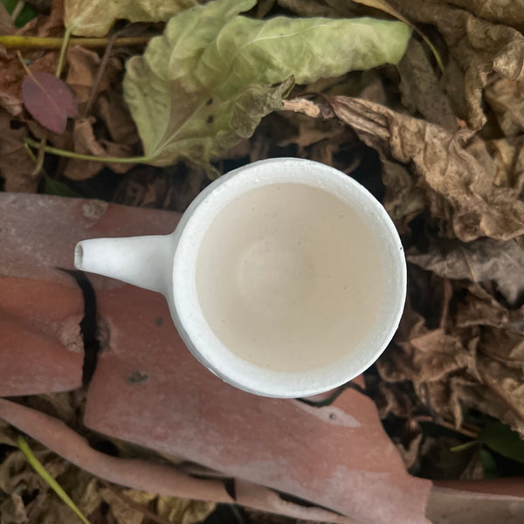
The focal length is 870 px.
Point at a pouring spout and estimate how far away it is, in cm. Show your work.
Pixel: (129, 259)
Edges: (74, 253), (171, 265)
Size in pixels = √((171 − 74)² + (265 − 253)²) = 98 px
Real size ≈ 3.2 cm
Depth = focal length × real size ÷ size in pixels = 870 × 3.2 ÷ 98 = 28.4 cm
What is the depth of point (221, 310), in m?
0.324
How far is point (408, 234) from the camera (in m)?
0.359
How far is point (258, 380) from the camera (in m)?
0.286
